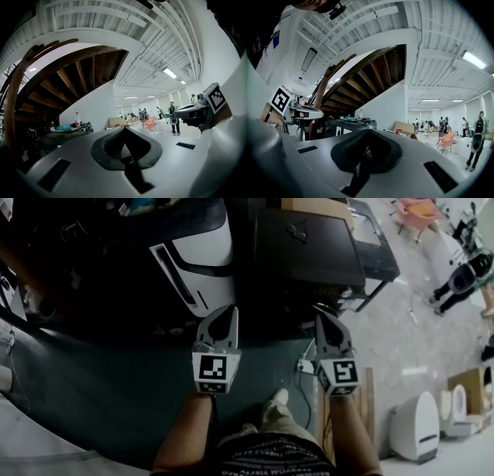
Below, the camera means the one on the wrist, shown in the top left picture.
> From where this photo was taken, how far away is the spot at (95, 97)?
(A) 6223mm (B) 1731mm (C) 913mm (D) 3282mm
(B)
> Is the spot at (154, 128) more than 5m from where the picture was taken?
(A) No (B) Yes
(A)
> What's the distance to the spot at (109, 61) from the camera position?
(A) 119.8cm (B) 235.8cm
(A)
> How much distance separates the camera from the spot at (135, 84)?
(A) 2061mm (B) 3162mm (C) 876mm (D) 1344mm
(B)
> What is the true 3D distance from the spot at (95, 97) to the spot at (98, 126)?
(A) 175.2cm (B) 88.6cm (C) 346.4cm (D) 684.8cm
(B)
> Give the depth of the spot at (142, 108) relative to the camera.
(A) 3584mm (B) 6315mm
(B)
